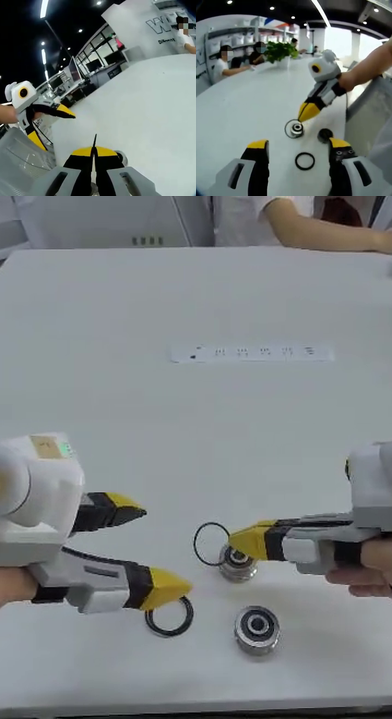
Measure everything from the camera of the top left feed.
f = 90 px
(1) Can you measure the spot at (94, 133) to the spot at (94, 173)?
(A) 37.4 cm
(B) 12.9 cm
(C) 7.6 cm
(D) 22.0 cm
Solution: (B)
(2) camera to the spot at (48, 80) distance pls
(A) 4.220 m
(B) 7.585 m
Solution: (A)
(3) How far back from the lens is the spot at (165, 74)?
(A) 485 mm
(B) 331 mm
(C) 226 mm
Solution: (B)
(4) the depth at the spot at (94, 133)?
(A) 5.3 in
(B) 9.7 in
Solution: (B)
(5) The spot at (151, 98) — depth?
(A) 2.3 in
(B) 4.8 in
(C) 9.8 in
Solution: (C)
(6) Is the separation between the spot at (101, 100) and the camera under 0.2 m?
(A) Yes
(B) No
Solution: (B)
